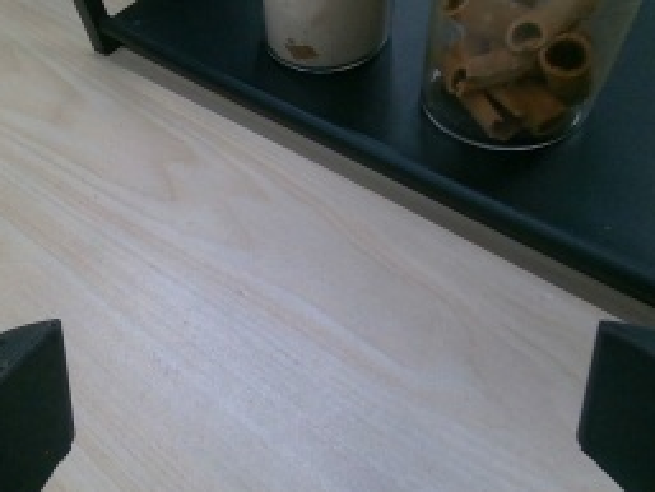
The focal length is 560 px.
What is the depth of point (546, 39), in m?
0.174
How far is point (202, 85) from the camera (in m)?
0.245
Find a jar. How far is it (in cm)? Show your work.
Location: (521, 57)
Opposite edges: (424, 75), (605, 75)
Apparent size = 605 - 424 = 181 px
Physical size ≈ 6.0 cm
Depth = focal length * physical size / apparent size = 560 * 6.0 / 181 = 18.6 cm
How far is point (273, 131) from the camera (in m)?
0.236
